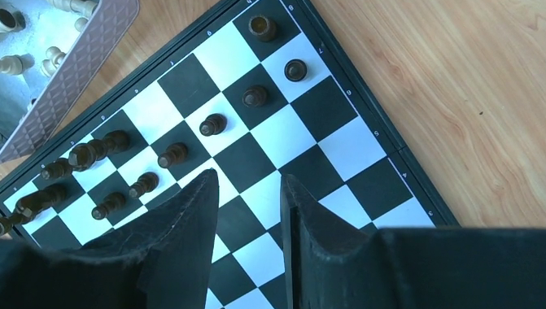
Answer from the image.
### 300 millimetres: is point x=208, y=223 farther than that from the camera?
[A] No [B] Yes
A

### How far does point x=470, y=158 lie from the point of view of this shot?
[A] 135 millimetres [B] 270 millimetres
B

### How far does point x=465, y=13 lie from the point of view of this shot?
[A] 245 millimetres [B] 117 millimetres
A

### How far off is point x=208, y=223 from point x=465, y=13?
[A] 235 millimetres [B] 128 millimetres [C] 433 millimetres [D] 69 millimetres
A

